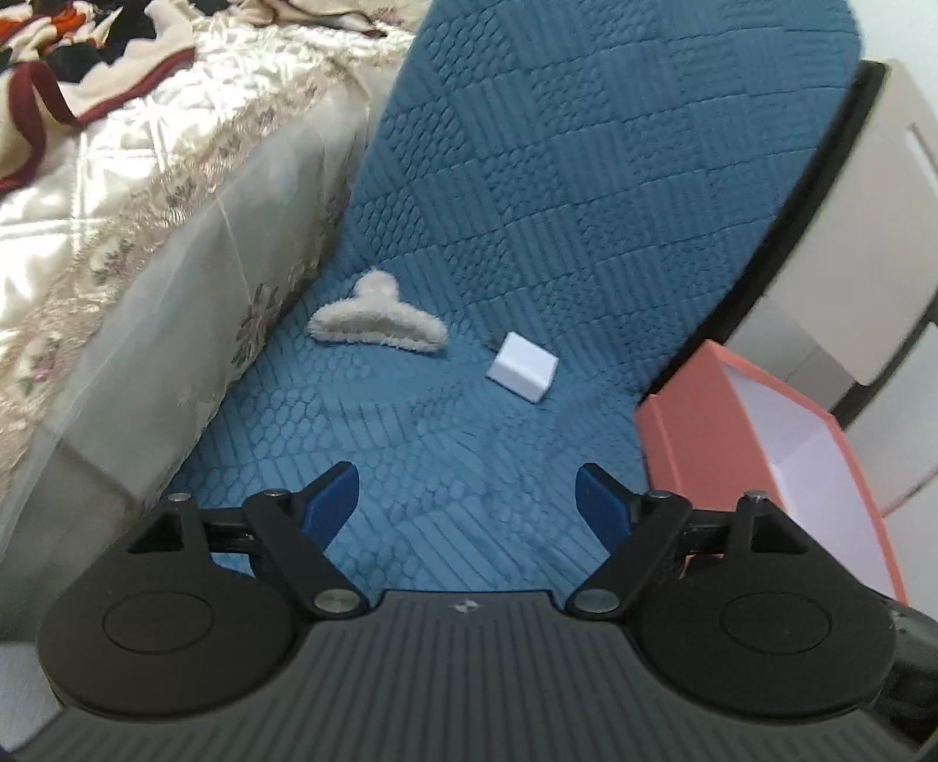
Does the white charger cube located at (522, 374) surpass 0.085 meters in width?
no
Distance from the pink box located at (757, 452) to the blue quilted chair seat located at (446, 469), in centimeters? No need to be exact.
24 centimeters
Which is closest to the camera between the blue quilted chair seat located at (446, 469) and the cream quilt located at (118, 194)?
the cream quilt
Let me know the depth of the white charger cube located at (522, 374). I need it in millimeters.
378 millimeters
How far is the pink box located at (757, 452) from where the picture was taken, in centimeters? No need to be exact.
29 centimeters
